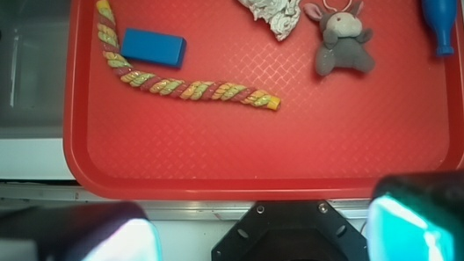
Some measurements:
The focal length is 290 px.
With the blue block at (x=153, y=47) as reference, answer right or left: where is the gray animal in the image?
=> Right
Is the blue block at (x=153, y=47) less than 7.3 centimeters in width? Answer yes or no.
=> Yes
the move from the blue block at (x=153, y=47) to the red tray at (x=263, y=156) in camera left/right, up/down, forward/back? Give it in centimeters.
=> 10.7 centimeters to the right; 10.7 centimeters down; 0.4 centimeters forward
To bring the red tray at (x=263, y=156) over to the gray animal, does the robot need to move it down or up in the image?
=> Up
